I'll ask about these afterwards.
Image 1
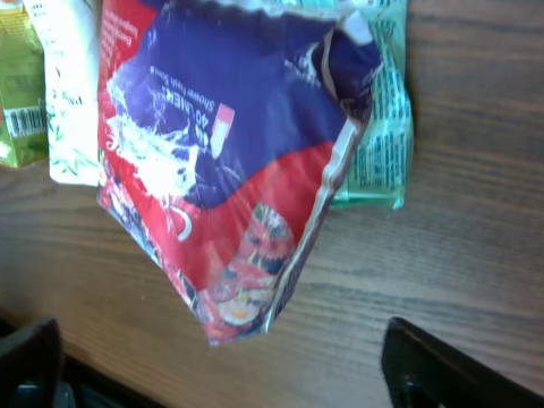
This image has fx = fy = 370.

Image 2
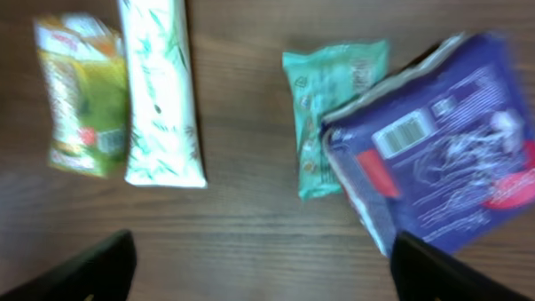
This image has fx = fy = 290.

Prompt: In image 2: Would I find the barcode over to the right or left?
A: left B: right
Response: B: right

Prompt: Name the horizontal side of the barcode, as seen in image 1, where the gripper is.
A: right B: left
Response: A: right

